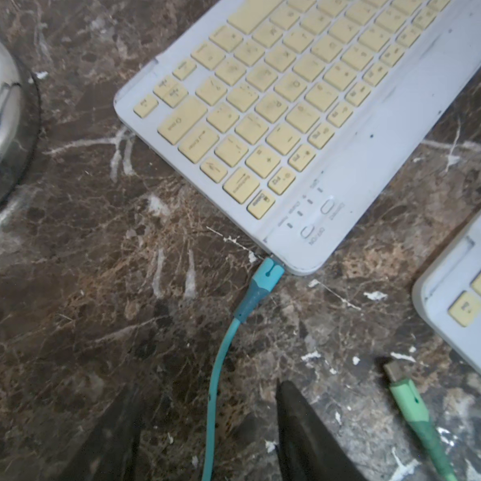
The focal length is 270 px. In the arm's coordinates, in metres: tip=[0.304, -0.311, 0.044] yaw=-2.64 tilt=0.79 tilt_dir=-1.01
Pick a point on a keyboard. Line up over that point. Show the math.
Keyboard: pixel (293, 98)
Spot straight below the gripper: (212, 383)
Error right in the picture ≈ 0.049 m
Error up in the picture ≈ 0.141 m
Picture right, in the arm's axes = (cos(yaw), sin(yaw)) = (cos(-2.64), sin(-2.64)) = (-0.877, -0.481)
Picture up, in the arm's axes = (-sin(yaw), cos(yaw)) = (0.481, -0.877)
Move = error right × picture right + error up × picture up = 0.049 × (-0.877, -0.481) + 0.141 × (0.481, -0.877) = (0.025, -0.147) m
Target = tip + move = (0.304, -0.311) + (0.025, -0.147) = (0.329, -0.458) m
Distance to move = √(0.025² + (-0.147)²) = 0.149 m
Lined up to begin with (within 0.02 m)? 0.149 ≥ 0.02, so no
